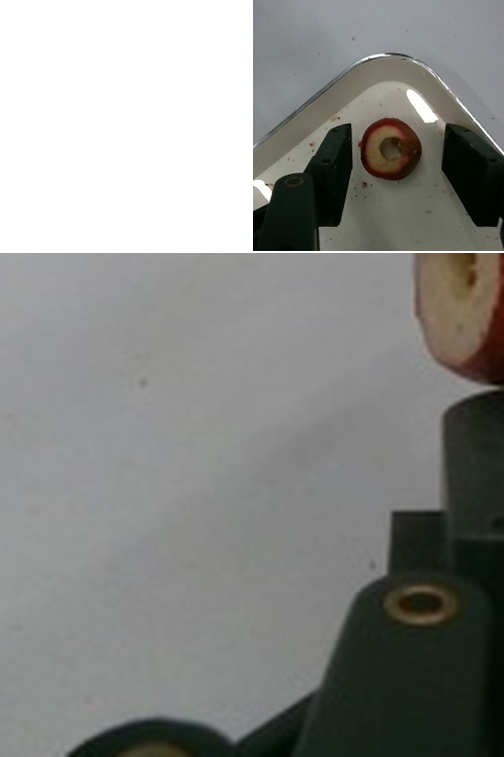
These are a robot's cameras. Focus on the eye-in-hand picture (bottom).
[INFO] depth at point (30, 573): 14.2 cm
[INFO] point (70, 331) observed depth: 16.2 cm
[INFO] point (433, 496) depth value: 14.1 cm
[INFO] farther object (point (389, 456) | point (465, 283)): point (389, 456)
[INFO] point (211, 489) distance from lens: 14.5 cm
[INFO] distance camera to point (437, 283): 9.5 cm
